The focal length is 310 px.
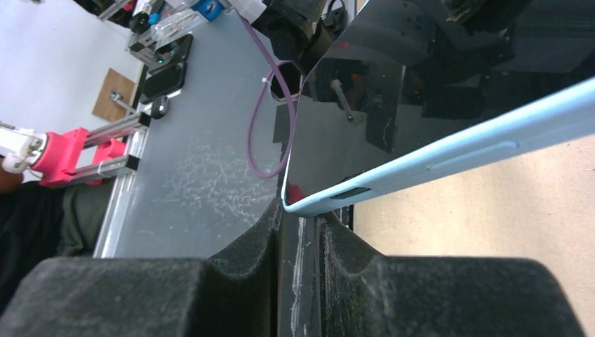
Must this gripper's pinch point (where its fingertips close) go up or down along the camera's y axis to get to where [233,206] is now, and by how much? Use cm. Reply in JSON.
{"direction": "down", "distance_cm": 3.5}

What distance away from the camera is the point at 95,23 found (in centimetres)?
245.2

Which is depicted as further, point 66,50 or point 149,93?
point 66,50

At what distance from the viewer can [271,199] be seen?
0.428 meters

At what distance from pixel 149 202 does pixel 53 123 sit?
2309 mm

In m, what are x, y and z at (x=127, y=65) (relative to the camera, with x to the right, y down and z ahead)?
(-1.555, -0.953, 2.667)

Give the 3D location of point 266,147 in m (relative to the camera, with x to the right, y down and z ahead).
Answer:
(-0.056, -0.039, 0.469)

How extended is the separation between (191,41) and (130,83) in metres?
2.405

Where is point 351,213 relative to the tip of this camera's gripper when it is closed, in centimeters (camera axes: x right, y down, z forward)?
(5.9, 3.3, 21.5)

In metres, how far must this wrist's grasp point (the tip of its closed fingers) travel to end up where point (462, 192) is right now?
0.225

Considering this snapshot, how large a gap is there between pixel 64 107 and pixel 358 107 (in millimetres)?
2906

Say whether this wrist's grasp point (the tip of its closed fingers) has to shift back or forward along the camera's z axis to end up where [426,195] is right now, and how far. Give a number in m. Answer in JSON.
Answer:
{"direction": "forward", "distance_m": 0.173}

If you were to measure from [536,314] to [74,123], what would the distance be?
2.966 m

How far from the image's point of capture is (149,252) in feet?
1.784

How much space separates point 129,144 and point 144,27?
54.5 centimetres

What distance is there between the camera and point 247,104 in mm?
530

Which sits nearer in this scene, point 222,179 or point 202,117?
point 222,179

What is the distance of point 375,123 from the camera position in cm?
8.8

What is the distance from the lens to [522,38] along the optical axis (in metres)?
0.054

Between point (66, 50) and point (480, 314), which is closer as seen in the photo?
point (480, 314)

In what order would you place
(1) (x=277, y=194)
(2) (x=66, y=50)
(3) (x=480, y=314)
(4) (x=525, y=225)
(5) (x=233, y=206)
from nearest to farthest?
(3) (x=480, y=314) < (4) (x=525, y=225) < (1) (x=277, y=194) < (5) (x=233, y=206) < (2) (x=66, y=50)

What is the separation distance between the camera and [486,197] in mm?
292

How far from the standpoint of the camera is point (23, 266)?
0.795 metres

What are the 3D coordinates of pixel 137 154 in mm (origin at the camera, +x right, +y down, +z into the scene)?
(-373, -44, 682)

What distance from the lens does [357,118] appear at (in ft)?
0.326

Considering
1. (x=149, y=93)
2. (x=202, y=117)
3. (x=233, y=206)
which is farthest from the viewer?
(x=149, y=93)

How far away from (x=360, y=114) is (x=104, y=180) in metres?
0.865
